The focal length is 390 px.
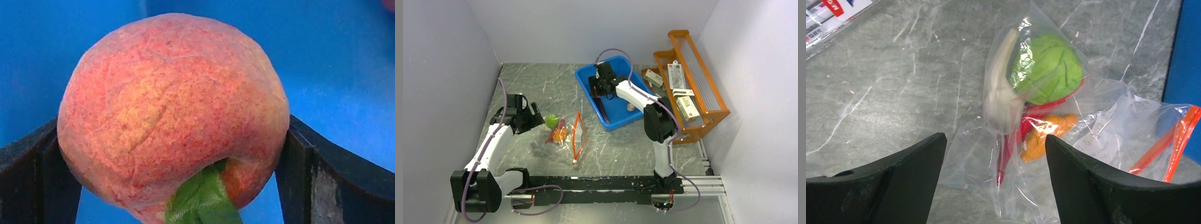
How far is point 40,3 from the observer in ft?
0.43

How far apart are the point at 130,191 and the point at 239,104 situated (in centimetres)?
3.5

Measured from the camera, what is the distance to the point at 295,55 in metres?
0.22

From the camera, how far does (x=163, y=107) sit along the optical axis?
93 millimetres

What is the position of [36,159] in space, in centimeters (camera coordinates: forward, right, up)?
(9.9, -4.1, -1.2)

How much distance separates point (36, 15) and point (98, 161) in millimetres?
64

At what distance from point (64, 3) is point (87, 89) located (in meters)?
0.06

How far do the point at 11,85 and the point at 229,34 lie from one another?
70 millimetres

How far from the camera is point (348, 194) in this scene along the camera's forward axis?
7.6 cm

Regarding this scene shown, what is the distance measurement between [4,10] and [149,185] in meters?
0.07

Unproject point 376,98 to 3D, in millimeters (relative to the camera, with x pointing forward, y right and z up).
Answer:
(216, 101, 8)

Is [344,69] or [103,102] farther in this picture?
[344,69]

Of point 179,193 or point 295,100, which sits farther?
point 295,100

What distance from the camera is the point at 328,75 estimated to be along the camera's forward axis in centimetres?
21.7

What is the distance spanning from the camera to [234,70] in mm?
99

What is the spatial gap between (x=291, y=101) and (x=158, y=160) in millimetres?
144

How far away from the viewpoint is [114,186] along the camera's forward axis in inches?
3.90

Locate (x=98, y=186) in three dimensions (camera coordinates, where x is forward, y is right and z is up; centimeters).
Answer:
(10.2, -2.5, -1.9)

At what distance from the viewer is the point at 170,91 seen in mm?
93

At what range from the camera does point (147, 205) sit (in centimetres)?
10.9

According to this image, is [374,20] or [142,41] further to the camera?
[374,20]
